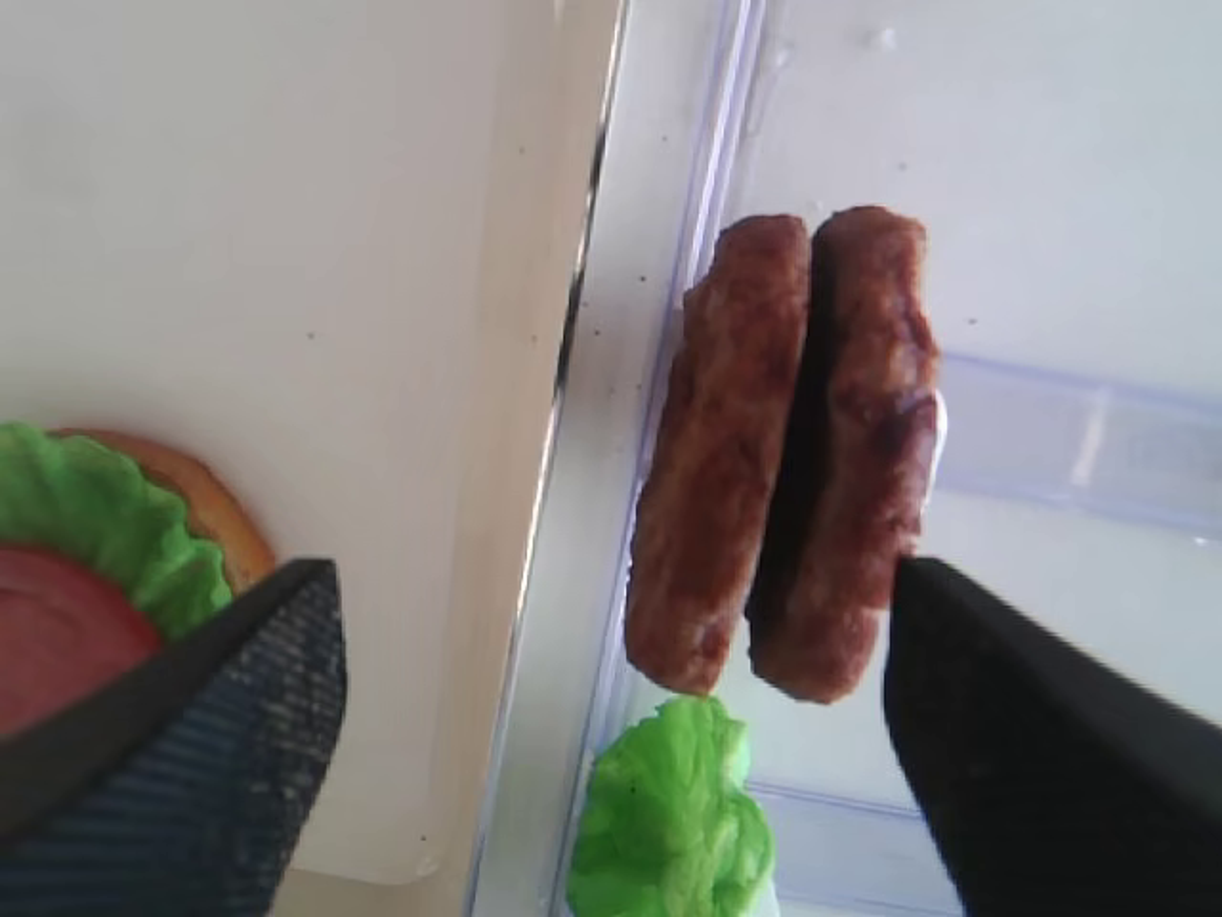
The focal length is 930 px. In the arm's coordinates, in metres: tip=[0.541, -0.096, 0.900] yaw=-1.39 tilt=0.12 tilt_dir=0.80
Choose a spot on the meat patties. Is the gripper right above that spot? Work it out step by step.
Meat patties: pixel (728, 440)
Going straight down, the gripper lands at: (642, 402)
Error right in the picture: about 0.016 m
Error up in the picture: about 0.017 m (as if seen from straight overhead; perspective puts the point's pixel below the landing spot)
Picture right, in the arm's axes = (cos(yaw), sin(yaw)) = (cos(-1.39), sin(-1.39)) = (0.180, -0.984)
Picture up, in the arm's axes = (-sin(yaw), cos(yaw)) = (0.984, 0.180)
Move = error right * picture right + error up * picture up = 0.016 * (0.180, -0.984) + 0.017 * (0.984, 0.180) = (0.020, -0.013) m
New position = tip + move = (0.541, -0.096) + (0.020, -0.013) = (0.561, -0.109) m
Distance to move = sqrt(0.020^2 + (-0.013)^2) = 0.024 m
Lined up (within 0.02 m)? 0.024 >= 0.02, so no
